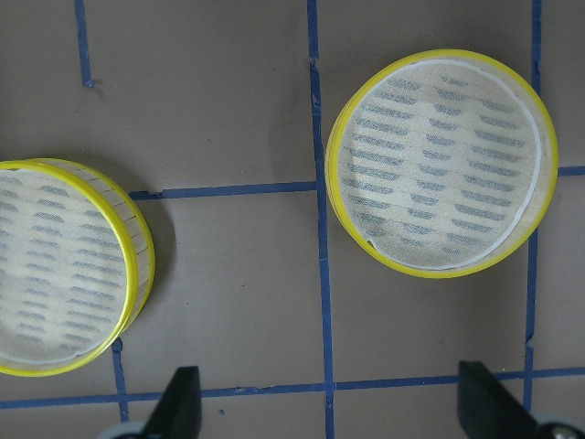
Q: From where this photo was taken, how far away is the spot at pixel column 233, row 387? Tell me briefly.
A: Around 50.8 centimeters.
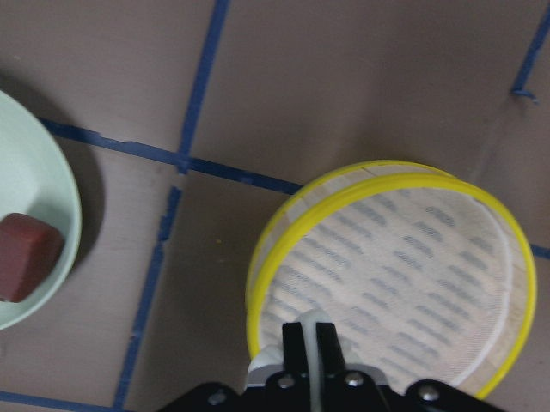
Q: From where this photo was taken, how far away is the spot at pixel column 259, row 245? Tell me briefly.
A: Around 31.5 centimeters.
